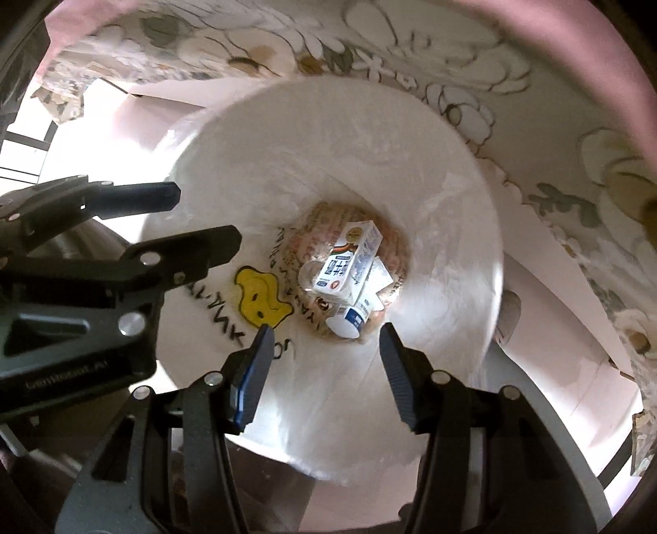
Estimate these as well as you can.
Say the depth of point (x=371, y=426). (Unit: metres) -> 0.146
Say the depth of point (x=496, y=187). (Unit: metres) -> 0.127
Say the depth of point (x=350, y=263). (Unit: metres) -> 0.329
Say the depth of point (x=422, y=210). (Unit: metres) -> 0.210
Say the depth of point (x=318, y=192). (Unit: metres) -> 0.318
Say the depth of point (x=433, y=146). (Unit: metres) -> 0.126
